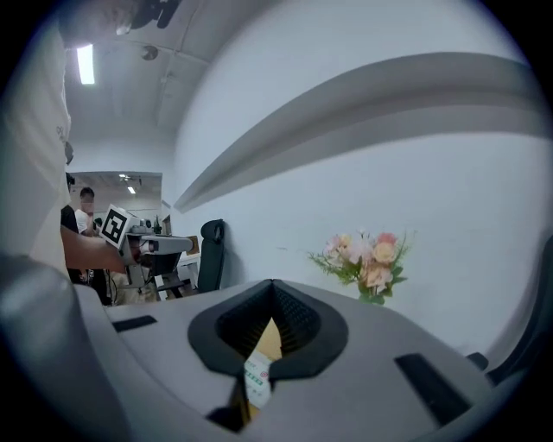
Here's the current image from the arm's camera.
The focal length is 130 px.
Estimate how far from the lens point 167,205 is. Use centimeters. 211.3 centimeters
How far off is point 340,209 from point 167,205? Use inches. 113.8 inches
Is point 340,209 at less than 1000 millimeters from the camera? yes
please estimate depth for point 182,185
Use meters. 1.262 meters
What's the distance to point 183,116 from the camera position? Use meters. 1.512 meters
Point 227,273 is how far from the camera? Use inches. 39.8 inches
